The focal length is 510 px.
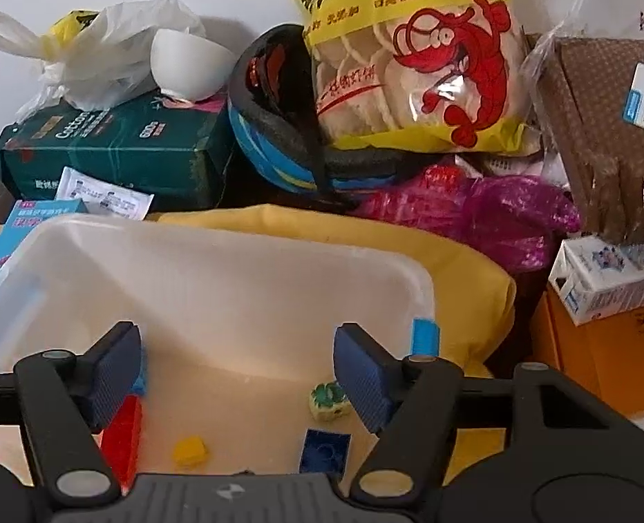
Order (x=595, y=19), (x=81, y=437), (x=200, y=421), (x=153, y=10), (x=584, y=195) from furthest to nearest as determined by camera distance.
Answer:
(x=153, y=10) > (x=595, y=19) > (x=200, y=421) > (x=584, y=195) > (x=81, y=437)

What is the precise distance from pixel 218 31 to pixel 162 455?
19.43 inches

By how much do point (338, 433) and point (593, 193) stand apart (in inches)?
9.45

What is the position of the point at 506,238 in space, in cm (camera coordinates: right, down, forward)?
(16.2, -1.8, 43.1)

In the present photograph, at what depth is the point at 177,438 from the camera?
36.0cm

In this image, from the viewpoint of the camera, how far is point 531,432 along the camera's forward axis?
0.07m

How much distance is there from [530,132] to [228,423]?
34.6 centimetres

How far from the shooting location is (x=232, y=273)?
338mm

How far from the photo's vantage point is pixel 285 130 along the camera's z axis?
46.2 centimetres

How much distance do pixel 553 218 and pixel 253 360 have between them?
0.29 meters

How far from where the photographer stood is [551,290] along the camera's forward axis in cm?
40.3

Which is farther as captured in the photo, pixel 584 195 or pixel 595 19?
pixel 595 19

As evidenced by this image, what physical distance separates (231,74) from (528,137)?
1.006ft

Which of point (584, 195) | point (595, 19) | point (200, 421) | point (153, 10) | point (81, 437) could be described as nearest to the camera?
point (81, 437)

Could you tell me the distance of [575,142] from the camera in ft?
1.11

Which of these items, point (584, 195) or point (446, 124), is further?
point (446, 124)

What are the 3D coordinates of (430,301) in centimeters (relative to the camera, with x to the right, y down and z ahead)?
(6.1, 2.3, 28.3)

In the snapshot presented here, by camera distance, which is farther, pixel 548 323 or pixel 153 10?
pixel 153 10

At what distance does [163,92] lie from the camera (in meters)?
0.54

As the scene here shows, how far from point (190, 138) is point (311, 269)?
0.25m

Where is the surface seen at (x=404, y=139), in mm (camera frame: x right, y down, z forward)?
(77, -109, 457)

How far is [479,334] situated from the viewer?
1.153 feet

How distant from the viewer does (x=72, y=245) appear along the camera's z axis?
34.2cm
